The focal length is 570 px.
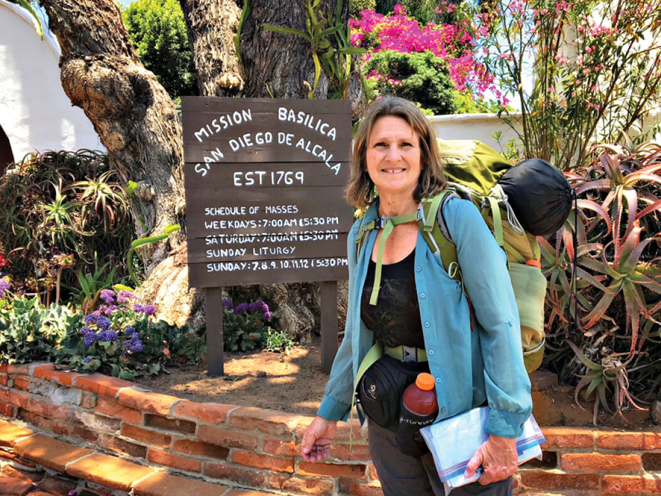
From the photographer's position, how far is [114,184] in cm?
583

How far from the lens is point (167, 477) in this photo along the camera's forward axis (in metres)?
2.99

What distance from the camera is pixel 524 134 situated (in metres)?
5.20

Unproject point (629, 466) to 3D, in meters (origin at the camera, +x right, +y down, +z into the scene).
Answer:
(1.41, 1.03, 2.67)

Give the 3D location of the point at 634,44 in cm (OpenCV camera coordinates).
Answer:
(302, -202, 563)

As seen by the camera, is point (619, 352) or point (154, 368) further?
point (154, 368)

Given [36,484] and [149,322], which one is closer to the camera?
[36,484]

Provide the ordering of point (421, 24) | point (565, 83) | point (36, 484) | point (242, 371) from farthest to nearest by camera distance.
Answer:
point (421, 24)
point (565, 83)
point (242, 371)
point (36, 484)

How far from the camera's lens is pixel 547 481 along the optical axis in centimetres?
271

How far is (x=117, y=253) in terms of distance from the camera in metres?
5.89

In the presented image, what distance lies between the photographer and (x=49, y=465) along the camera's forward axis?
3.24m

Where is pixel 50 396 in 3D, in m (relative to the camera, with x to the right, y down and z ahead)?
(-1.76, 0.93, 3.57)

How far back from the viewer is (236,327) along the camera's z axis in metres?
4.28

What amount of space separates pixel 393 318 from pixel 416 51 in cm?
1241

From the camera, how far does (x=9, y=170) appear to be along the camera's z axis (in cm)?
660

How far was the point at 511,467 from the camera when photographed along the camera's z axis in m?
1.44

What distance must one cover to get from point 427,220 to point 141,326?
294 centimetres

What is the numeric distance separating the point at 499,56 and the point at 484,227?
4042 mm

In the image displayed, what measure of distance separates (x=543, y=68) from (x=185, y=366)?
3.81 m

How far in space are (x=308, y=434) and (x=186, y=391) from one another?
71.2 inches

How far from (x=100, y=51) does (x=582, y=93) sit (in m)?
4.09

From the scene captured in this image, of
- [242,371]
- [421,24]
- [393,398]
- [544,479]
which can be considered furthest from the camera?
[421,24]
